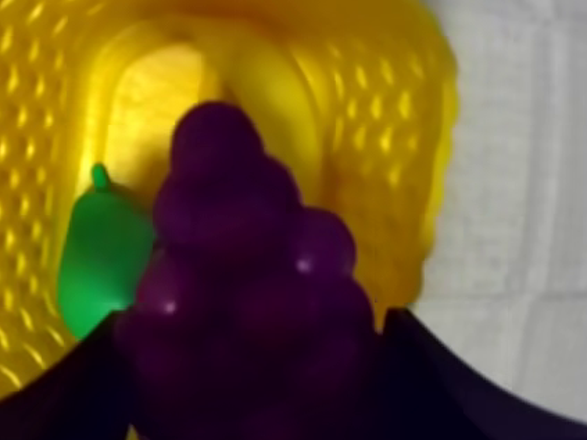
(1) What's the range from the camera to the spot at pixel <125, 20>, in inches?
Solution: 9 in
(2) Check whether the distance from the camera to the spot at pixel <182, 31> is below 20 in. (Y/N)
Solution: Y
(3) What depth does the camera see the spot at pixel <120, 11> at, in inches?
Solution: 9 in
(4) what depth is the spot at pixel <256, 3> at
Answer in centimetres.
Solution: 22 cm
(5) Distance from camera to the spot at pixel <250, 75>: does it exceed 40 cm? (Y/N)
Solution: N
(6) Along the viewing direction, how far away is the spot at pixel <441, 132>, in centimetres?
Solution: 18 cm
